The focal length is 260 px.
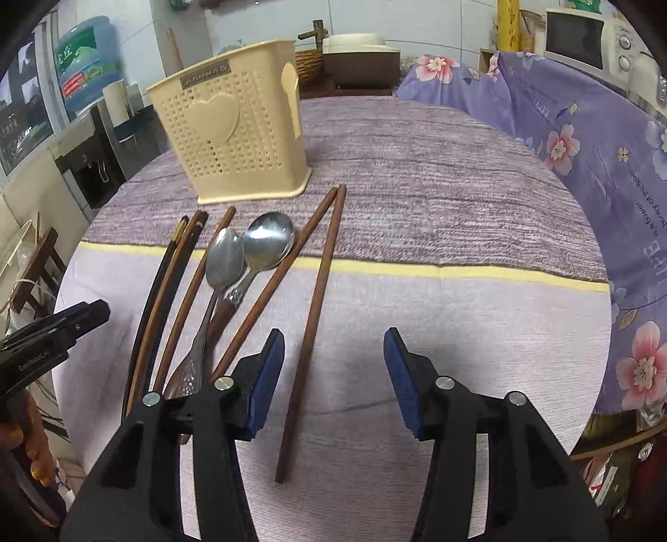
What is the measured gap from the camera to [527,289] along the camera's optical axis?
0.489 feet

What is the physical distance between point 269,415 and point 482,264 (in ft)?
0.576

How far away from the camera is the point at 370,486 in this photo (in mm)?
91

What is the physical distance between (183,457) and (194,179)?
264 mm

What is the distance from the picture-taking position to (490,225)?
195mm

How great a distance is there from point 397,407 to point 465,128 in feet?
1.427

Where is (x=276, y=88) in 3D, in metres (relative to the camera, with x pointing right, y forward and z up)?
(-0.046, 0.165, 0.145)

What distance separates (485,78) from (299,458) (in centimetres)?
97.3

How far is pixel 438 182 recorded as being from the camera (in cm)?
24.7

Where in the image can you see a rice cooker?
[358, 45]

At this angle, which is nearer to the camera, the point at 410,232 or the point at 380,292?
the point at 380,292

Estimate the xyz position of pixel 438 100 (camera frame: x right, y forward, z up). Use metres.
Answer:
(0.302, 0.581, 0.490)

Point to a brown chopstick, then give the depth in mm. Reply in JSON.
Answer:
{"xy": [310, 329], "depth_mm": 154}

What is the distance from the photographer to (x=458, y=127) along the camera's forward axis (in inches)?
13.94

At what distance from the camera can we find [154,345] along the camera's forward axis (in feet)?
0.503

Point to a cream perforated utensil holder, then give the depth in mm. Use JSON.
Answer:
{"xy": [237, 138], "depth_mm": 202}

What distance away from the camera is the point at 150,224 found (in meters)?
0.262

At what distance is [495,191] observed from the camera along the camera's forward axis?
22.5 cm

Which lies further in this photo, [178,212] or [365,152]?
[365,152]

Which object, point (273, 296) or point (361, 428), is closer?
point (361, 428)
